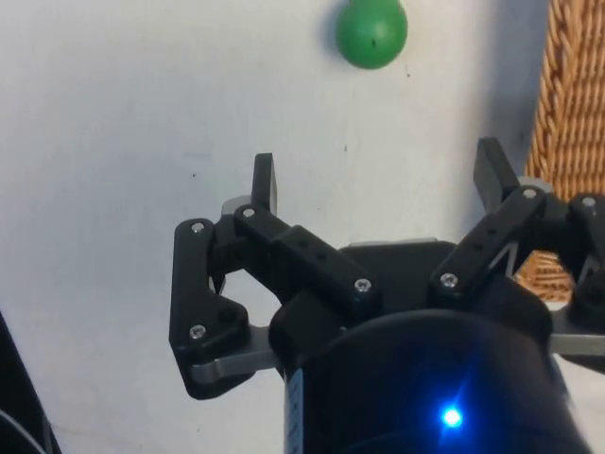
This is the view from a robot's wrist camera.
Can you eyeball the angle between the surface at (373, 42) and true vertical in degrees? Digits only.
85
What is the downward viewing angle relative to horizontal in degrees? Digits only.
53
